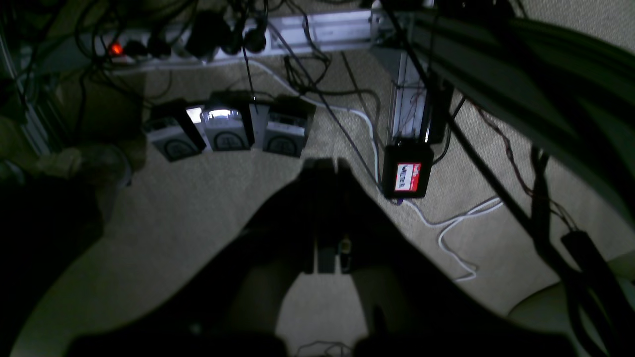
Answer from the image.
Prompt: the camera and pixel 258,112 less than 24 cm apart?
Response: nope

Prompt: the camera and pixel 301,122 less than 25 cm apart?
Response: nope

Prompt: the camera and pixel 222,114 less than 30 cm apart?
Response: nope

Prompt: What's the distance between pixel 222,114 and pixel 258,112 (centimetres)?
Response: 7.4

